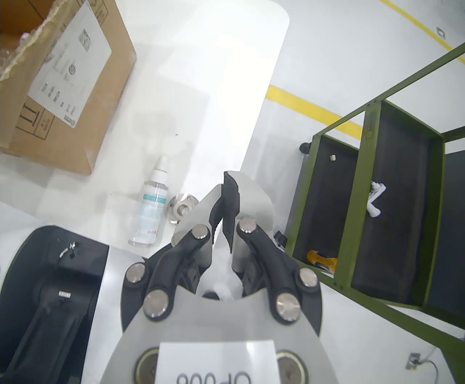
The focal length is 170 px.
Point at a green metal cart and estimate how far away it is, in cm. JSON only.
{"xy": [381, 218], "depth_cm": 57.9}
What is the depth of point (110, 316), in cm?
51.4
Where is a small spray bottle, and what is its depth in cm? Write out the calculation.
Position in the image: (150, 210)
Opposite edges: (142, 244), (164, 156)
Apparent size = √((164 - 142)² + (244 - 156)²) = 91 px
Actual size ≈ 14.0 cm
Distance = focal length × actual size / apparent size = 170 × 14.0 / 91 = 26.2 cm
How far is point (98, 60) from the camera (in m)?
0.215
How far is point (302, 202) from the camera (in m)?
0.871
